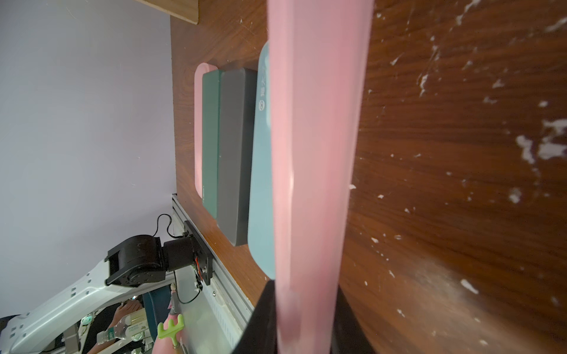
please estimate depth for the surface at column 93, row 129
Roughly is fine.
about 54 centimetres
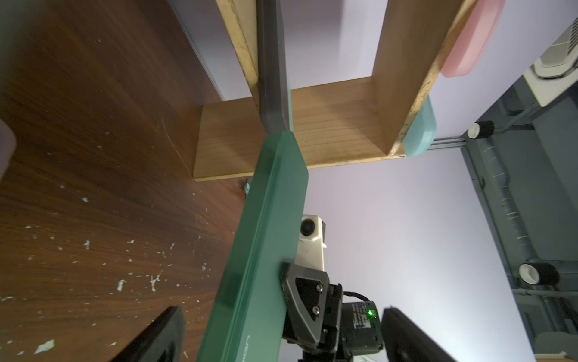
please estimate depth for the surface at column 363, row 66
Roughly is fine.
about 58 centimetres
